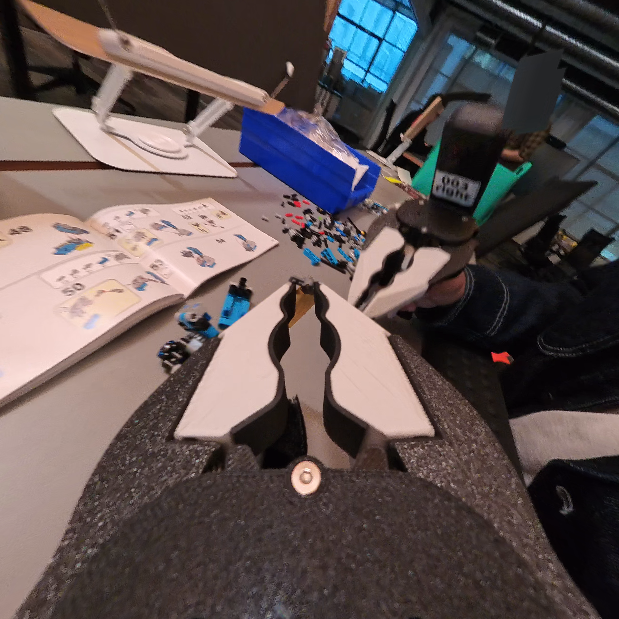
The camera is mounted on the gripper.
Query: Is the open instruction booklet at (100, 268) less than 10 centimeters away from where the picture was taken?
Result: No
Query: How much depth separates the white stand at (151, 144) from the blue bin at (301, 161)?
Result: 12.5 centimeters
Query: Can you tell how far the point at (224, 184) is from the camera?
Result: 44.9 centimeters
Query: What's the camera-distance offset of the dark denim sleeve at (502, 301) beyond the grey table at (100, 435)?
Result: 17.5 centimeters
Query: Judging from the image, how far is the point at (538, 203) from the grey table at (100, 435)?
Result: 132.4 centimeters
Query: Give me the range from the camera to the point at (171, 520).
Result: 4.6 centimeters
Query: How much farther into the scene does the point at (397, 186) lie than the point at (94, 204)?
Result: 90.0 centimeters
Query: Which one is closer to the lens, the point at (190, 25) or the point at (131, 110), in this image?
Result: The point at (190, 25)
